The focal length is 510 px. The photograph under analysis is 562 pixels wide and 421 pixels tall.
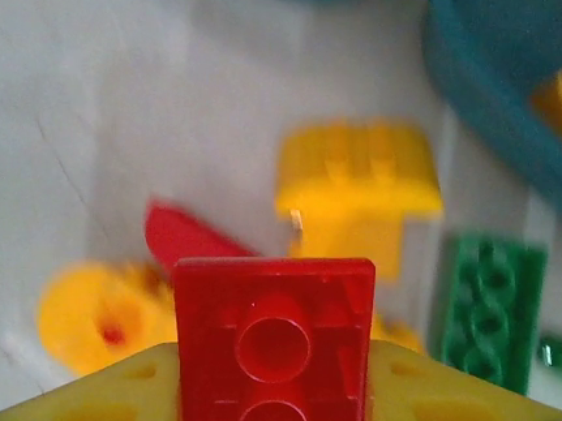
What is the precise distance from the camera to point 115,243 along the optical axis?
8.56 inches

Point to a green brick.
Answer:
(489, 303)

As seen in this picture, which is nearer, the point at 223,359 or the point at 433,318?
the point at 223,359

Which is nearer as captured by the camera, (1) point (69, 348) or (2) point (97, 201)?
(1) point (69, 348)

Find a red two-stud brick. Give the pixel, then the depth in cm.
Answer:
(274, 355), 8.2 cm

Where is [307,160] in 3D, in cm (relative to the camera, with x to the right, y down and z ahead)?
(1.0, -1.8, 19.0)

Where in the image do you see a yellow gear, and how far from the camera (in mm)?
[95,316], 184 mm

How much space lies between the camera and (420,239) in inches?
8.34

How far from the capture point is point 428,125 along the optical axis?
0.214 m

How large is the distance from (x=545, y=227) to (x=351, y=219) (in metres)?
0.081

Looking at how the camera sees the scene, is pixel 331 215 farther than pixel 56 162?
No

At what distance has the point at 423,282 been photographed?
211mm

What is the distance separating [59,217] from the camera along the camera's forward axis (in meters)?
0.219

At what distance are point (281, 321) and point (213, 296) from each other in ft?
0.037

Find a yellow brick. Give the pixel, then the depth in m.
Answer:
(356, 179), 0.183 m

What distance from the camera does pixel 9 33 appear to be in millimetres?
224

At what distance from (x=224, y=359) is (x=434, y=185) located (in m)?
0.128

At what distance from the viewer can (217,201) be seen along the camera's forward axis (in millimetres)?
216

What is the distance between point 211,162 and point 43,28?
0.329 feet

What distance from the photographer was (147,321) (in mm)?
183

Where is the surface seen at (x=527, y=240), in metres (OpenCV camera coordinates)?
(0.099, 0.012, 0.210)
